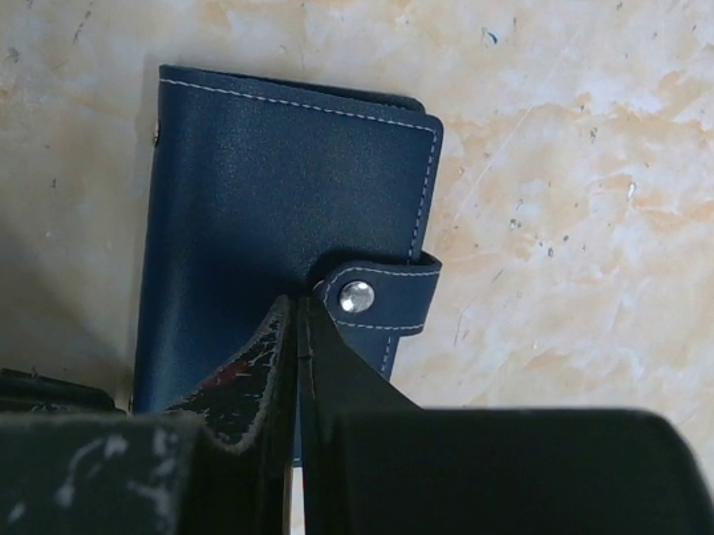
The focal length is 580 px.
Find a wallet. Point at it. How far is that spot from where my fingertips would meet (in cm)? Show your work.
Where the fingertips would meet: at (300, 306), depth: about 14.9 cm
Wallet: at (293, 163), depth: about 14.1 cm
Ahead = object depth - fingertip depth = 14.1 - 14.9 = -0.8 cm
Right of the fingertips: about -0.2 cm
Down from the fingertips: about -3.6 cm
Straight-line distance = sqrt(ahead^2 + right^2 + down^2) = sqrt((-0.8)^2 + (-0.2)^2 + (-3.6)^2) = 3.7 cm
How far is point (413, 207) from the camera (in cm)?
15.5
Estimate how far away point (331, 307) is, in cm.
15.0
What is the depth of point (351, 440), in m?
0.033
